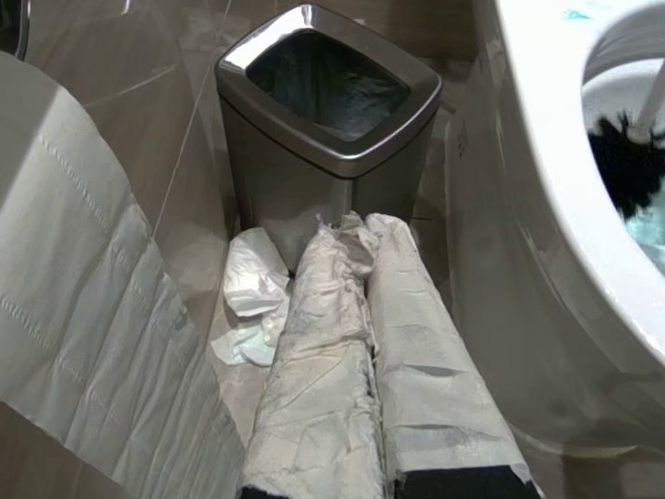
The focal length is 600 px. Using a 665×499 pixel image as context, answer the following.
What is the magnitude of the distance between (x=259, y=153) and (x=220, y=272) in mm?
230

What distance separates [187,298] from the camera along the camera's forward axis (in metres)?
0.732

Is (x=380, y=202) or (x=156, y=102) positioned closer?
(x=156, y=102)

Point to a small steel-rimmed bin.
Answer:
[329,116]

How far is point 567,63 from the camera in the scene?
51.4 centimetres

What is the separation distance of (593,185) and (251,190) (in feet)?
1.519

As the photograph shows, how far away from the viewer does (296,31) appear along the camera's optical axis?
734 millimetres

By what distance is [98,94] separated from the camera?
0.451 meters

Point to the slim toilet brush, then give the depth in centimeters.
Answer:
(634,162), 66.7 centimeters

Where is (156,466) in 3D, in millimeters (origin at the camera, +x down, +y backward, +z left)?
(129, -347, 104)

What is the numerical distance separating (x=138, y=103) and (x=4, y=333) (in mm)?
391

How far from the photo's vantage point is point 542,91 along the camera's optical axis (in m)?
0.494

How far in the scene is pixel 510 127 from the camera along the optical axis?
1.631ft

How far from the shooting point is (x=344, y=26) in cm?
73.7

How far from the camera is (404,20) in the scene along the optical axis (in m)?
1.106

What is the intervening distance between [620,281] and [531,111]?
157 mm

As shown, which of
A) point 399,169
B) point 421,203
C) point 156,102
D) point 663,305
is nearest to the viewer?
point 663,305

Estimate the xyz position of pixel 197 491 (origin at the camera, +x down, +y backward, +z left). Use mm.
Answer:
(185, -448, 103)

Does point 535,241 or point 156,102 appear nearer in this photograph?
point 535,241
